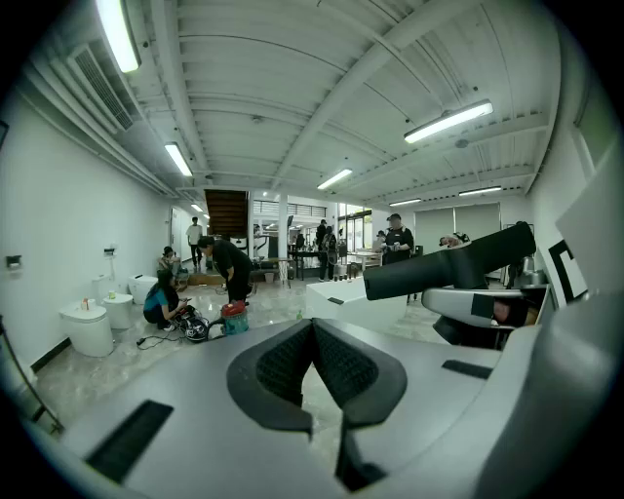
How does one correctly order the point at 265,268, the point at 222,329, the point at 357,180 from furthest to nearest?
the point at 265,268, the point at 357,180, the point at 222,329

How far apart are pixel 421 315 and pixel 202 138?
4699mm

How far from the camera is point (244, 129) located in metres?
1.768

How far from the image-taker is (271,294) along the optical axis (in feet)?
10.406

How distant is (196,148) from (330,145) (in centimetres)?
232.0

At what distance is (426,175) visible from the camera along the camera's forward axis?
122.39 inches

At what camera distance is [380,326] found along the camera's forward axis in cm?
173.2

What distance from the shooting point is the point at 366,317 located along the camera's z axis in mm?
1581

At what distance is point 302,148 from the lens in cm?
224.5

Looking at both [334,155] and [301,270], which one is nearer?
[334,155]

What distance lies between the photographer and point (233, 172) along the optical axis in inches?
111.88

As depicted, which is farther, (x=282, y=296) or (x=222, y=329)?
(x=282, y=296)

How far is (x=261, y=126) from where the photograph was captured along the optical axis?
176.4 cm

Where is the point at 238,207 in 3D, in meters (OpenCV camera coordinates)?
(-2.535, -1.403, 4.689)

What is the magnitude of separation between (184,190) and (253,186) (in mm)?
2069

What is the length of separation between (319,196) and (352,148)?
8.615 feet

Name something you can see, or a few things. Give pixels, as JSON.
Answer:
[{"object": "nozzle", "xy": [448, 269]}]

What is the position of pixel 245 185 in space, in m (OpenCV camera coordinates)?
(-1.956, -1.827, 3.929)
